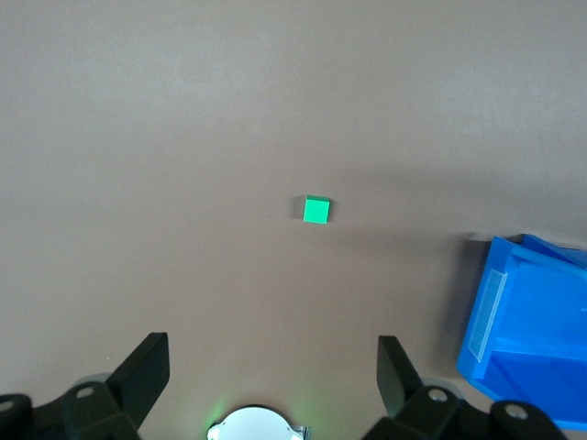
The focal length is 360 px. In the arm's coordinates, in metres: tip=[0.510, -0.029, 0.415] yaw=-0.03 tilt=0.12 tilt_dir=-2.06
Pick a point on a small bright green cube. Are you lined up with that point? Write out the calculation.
Small bright green cube: at (316, 205)
Going straight down, the gripper lands at: (303, 213)
Error right in the picture ≈ 0.022 m
Error up in the picture ≈ 0.016 m
Picture right, in the arm's axes = (cos(yaw), sin(yaw)) = (cos(-0.03), sin(-0.03)) = (1.000, -0.030)
Picture up, in the arm's axes = (-sin(yaw), cos(yaw)) = (0.030, 1.000)
Move = error right * picture right + error up * picture up = 0.022 * (1.000, -0.030) + 0.016 * (0.030, 1.000) = (0.022, 0.015) m
Target = tip + move = (0.510, -0.029) + (0.022, 0.015) = (0.532, -0.014) m
Distance to move = sqrt(0.022^2 + 0.015^2) = 0.027 m
Lined up (within 0.02 m)? 0.027 >= 0.02, so no
